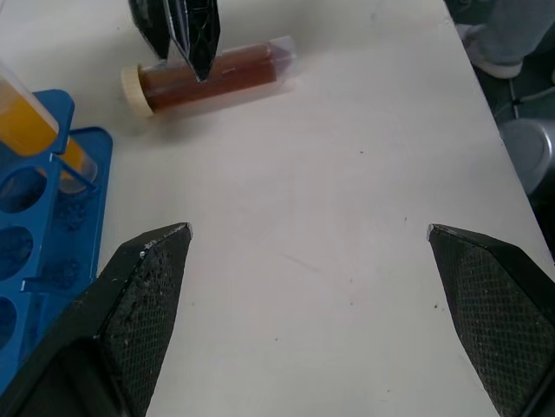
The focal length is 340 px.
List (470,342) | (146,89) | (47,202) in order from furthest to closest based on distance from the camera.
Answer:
(146,89)
(47,202)
(470,342)

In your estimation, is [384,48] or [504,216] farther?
[384,48]

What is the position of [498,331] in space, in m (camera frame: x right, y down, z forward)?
(0.046, 0.025, 0.070)

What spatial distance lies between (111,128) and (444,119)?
0.768 ft

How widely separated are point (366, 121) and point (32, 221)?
202mm

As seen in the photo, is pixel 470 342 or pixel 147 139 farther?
pixel 147 139

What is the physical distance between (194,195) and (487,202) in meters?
0.17

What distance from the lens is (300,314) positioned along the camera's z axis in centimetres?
18.0

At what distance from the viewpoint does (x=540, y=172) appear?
0.33m

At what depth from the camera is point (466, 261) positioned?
0.269 feet

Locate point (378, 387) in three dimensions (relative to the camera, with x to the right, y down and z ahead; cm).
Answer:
(4.7, 8.4, 15.9)

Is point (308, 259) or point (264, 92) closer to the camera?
point (308, 259)

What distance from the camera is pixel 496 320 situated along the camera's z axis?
0.07 m

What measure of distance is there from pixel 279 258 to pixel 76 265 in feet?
0.39

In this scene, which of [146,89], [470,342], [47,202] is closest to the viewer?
[470,342]

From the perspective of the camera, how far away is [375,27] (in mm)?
262

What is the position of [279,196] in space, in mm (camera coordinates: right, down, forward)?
(1, -8, 211)

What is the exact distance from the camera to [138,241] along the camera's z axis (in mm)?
77

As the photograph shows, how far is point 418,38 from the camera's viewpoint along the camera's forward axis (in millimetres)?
253

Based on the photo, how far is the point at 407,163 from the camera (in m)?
0.21

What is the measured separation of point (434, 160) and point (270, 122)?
0.11 meters

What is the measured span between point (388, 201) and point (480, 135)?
0.248 feet

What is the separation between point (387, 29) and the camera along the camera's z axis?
0.26m
